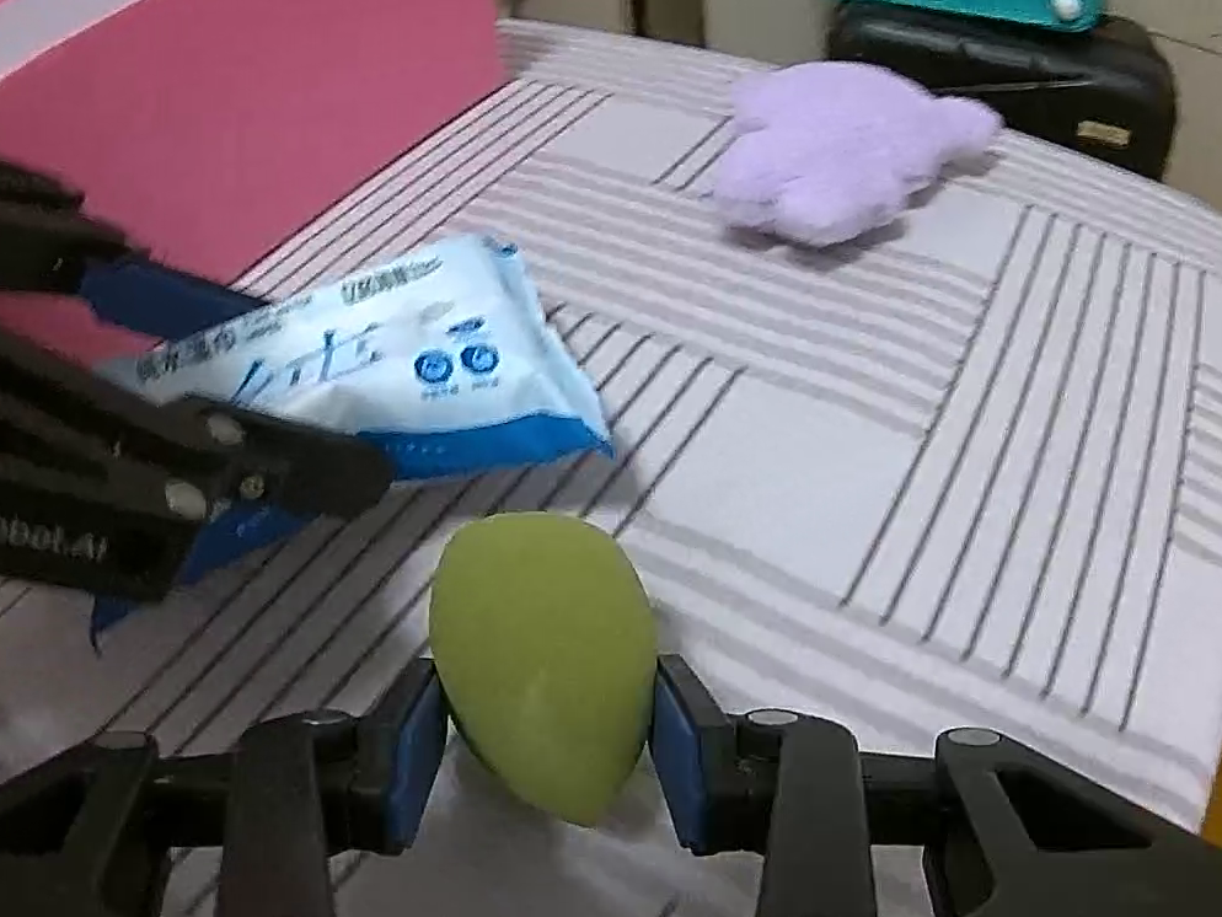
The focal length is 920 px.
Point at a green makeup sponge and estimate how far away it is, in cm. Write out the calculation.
Position in the image: (540, 620)
Edge pixels: (527, 801), (553, 513)
Size in pixels = √((553 - 527)² + (801 - 513)²) = 289 px
Actual size ≈ 4.6 cm
Depth = focal length × actual size / size in pixels = 920 × 4.6 / 289 = 14.6 cm
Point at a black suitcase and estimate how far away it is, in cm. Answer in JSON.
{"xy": [1099, 92], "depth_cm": 63.9}
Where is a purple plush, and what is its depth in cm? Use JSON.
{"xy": [834, 148], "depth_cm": 26.2}
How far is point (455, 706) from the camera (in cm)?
14.2
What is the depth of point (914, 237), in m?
0.276
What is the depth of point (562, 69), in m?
0.384
